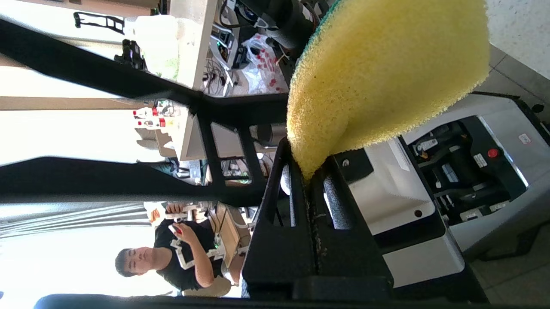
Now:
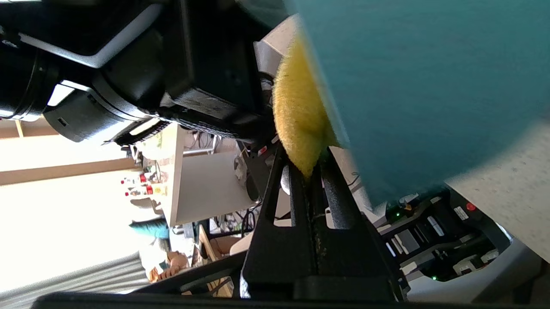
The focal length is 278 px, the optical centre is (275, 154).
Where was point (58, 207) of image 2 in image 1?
[65, 139]
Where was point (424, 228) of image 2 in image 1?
[440, 173]
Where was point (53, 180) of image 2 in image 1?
[61, 111]
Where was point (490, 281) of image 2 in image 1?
[497, 226]
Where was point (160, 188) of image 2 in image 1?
[173, 121]
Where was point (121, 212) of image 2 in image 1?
[127, 152]
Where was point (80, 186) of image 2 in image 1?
[87, 121]
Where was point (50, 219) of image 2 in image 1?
[57, 149]
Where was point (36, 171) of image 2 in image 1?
[44, 100]
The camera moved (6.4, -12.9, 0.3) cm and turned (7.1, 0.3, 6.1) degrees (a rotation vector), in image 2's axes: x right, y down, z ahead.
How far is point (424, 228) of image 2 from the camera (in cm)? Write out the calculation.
In image 1: (440, 173)
Lens distortion: small
Corrected for the turn = (440, 173) rotated by (-7.1, -0.3, -6.1) degrees = (443, 190)
Parallax in y = 190 - 228 = -38 px
Pixels from centre = 190 - 154 = 36 px
Depth = (focal length * move down - pixels from centre * move ahead) / parallax = (278 * (-12.9) - 36 * 0.3) / (-38) = (-3586.2 - 10.8) / (-38) = -3597 / (-38) = 94.7 cm
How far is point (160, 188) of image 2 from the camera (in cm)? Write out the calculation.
In image 1: (173, 121)
Lens distortion: small
Corrected for the turn = (173, 121) rotated by (-7.1, -0.3, -6.1) degrees = (171, 167)
Parallax in y = 167 - 188 = -21 px
Pixels from centre = 167 - 154 = 13 px
Depth = (focal length * move down - pixels from centre * move ahead) / parallax = (278 * (-12.9) - 13 * 0.3) / (-21) = (-3586.2 - 3.9) / (-21) = -3590.1 / (-21) = 171.0 cm
